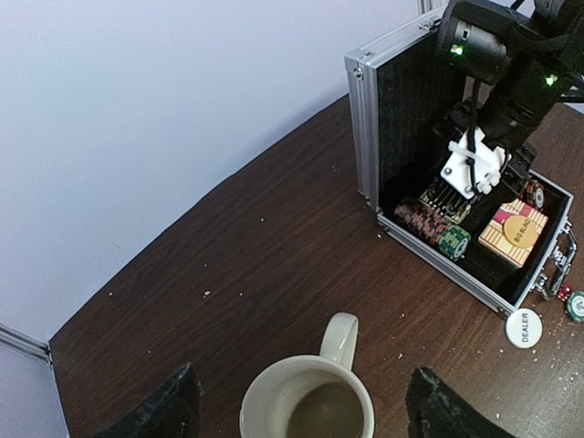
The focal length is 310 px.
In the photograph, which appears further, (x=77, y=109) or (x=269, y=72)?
(x=269, y=72)

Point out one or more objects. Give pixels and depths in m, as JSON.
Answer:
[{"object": "cream ceramic mug", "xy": [339, 338], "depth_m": 0.217}]

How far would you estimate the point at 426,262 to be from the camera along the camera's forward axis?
1.173 ft

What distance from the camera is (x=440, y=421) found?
2.61 inches

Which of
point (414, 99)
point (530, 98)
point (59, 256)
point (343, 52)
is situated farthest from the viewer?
point (343, 52)

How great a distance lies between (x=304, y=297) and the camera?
0.378 meters

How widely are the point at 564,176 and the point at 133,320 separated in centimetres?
72.4

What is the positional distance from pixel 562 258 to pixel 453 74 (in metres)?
0.261

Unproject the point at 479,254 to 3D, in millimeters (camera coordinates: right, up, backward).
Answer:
(217, -31, -328)

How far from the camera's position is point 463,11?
171 mm

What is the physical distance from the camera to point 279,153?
21.71 inches

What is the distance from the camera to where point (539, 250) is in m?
0.290

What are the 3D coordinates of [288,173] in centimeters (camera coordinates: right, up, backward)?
(-1.9, 9.1, -51.2)

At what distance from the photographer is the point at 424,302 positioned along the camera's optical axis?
33.1cm

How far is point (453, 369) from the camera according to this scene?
278 millimetres

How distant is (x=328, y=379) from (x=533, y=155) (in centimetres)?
31.3

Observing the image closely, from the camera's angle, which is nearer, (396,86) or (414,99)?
(396,86)

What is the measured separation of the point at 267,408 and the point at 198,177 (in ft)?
1.369
